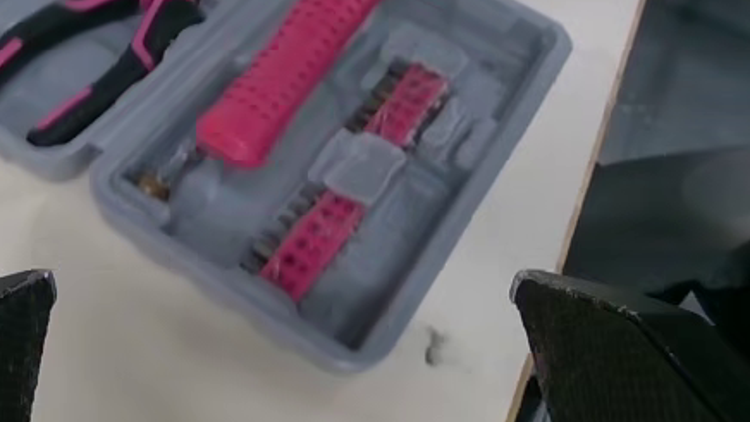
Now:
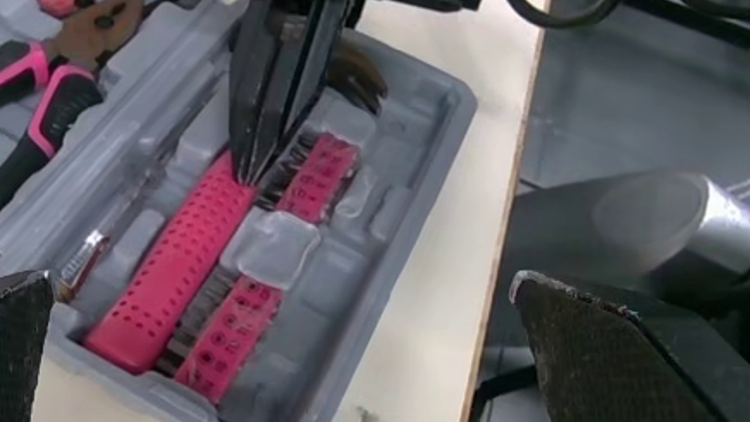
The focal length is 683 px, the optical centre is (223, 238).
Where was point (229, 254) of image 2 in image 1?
[316, 169]
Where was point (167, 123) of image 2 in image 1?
[262, 45]
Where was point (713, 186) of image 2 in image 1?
out of view
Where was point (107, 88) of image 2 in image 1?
[206, 11]
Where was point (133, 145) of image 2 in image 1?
[229, 63]
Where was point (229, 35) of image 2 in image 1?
out of view
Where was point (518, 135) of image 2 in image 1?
[612, 84]
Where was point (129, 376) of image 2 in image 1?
[217, 269]
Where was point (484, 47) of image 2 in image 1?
out of view
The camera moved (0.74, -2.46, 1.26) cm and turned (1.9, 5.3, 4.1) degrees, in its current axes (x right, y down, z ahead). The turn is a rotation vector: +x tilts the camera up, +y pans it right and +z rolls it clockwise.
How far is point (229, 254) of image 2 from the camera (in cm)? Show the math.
In image 1: (316, 169)
Lens distortion: small
With the camera's turn undone = (316, 169) rotated by (-1.9, -5.3, -4.1) degrees = (248, 188)
Disparity in y = 188 − 254 = -66 px
Pixels from centre = 188 − 238 = -50 px
Depth = (focal length × move down − pixels from centre × move ahead) ÷ disparity = (683 × (-2.46) − (-50) × 1.26) ÷ (-66) = (-1680.18 − (-63)) ÷ (-66) = -1617.18 ÷ (-66) = 24.5 cm
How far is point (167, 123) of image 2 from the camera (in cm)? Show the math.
In image 1: (262, 45)
Lens distortion: small
With the camera's turn undone = (262, 45) rotated by (-1.9, -5.3, -4.1) degrees = (186, 69)
Disparity in y = 69 − 123 = -54 px
Pixels from centre = 69 − 238 = -169 px
Depth = (focal length × move down − pixels from centre × move ahead) ÷ disparity = (683 × (-2.46) − (-169) × 1.26) ÷ (-54) = (-1680.18 − (-212.94)) ÷ (-54) = -1467.24 ÷ (-54) = 27.2 cm
